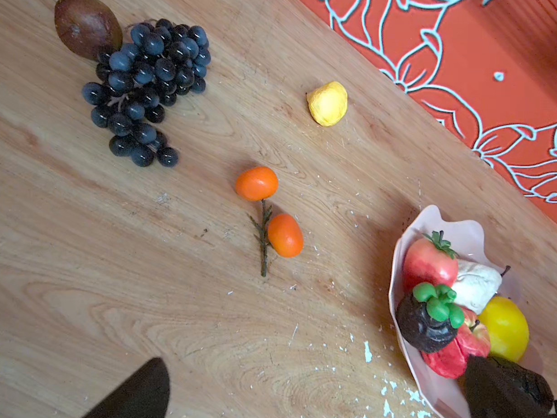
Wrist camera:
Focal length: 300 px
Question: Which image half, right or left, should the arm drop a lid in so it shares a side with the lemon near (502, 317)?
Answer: right

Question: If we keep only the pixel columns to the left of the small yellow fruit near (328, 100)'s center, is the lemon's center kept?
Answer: no

